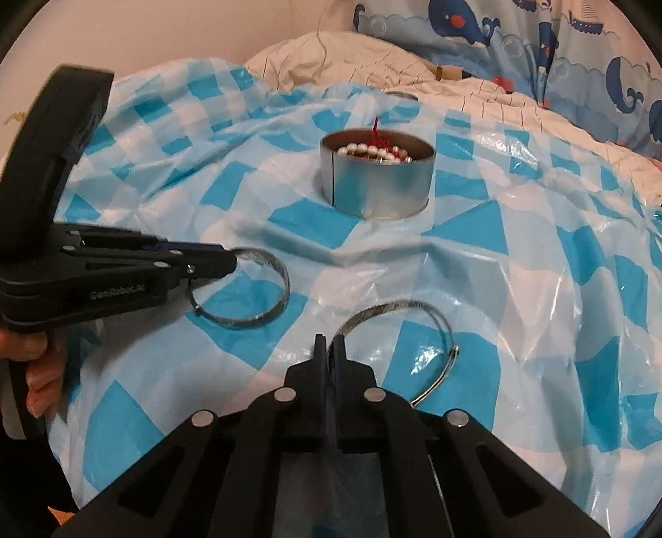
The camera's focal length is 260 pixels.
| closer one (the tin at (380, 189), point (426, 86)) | The tin at (380, 189). |
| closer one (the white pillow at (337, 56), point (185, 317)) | Point (185, 317). |
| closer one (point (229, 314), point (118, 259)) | Point (118, 259). |
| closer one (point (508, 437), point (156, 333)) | Point (508, 437). |
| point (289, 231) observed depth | 17.9 cm. |
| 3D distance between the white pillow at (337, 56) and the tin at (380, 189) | 80.5 cm. |
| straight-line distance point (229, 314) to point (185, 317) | 2.6 cm. |
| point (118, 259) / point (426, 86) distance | 82.7 cm. |
